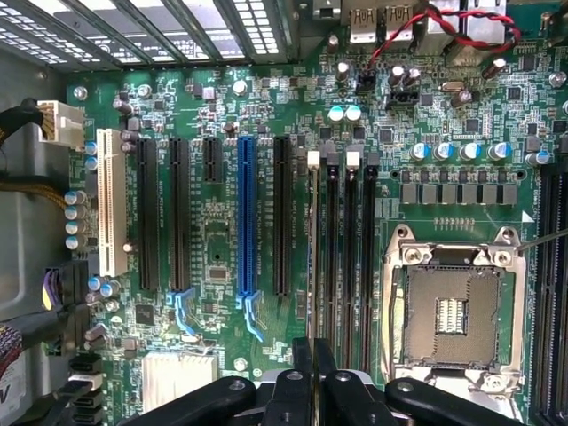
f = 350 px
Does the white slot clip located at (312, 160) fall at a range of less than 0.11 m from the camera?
No.

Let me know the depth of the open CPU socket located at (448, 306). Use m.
I'd estimate 0.196 m.

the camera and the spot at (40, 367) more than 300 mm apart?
No.

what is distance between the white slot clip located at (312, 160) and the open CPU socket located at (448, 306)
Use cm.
Close to 11.3 cm.

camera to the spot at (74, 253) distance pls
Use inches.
Its depth is about 8.7 in.

